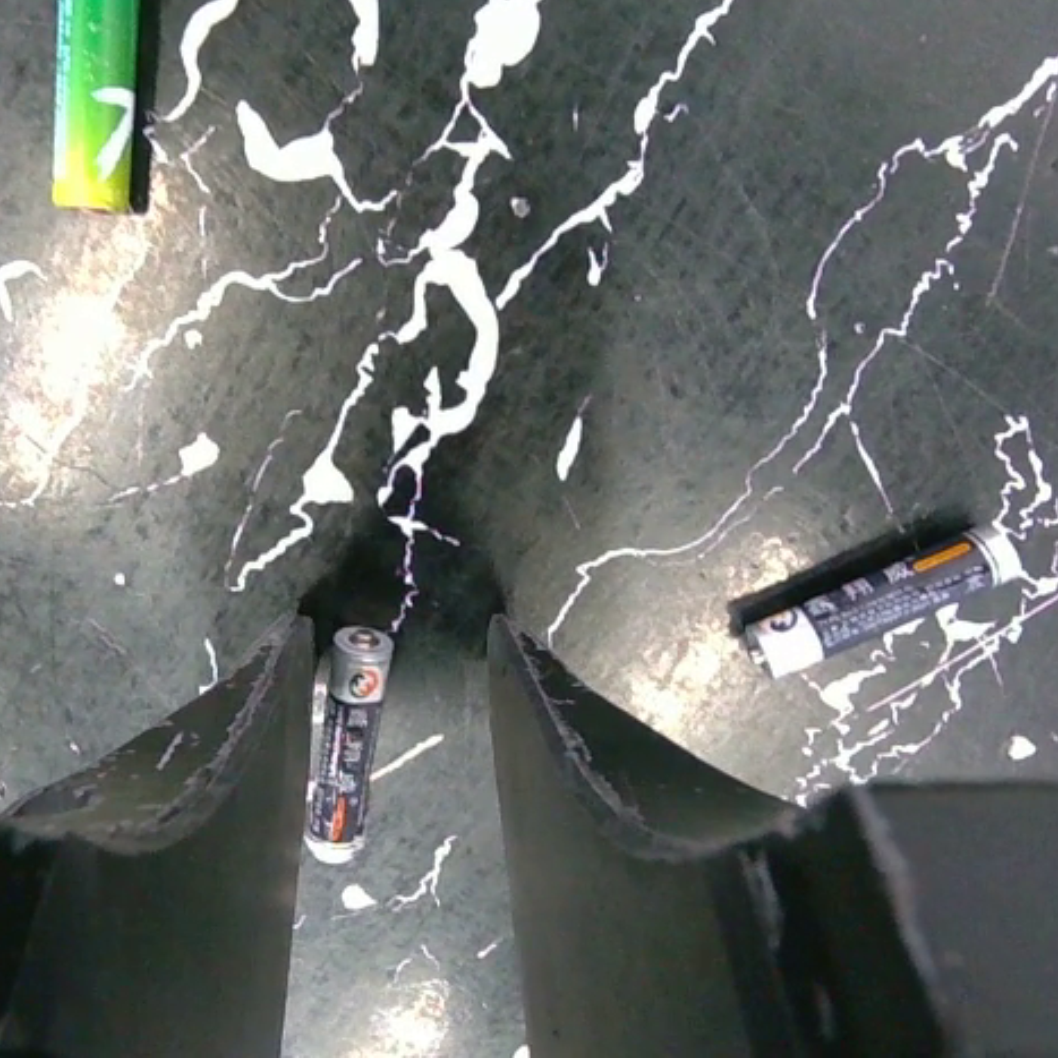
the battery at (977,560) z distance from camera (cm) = 13.9
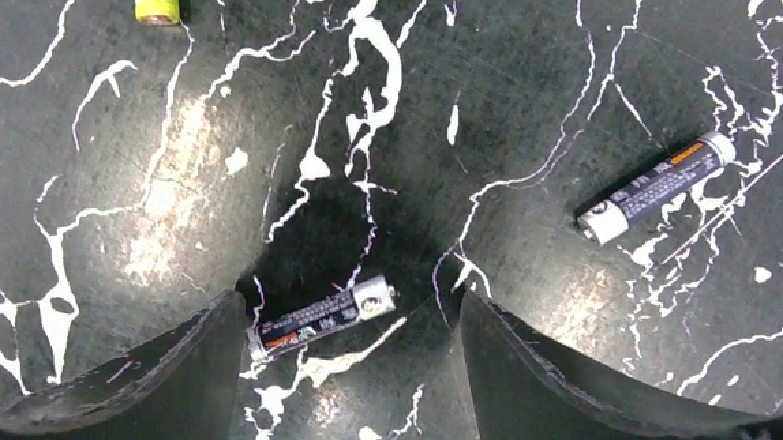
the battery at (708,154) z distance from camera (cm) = 13.8
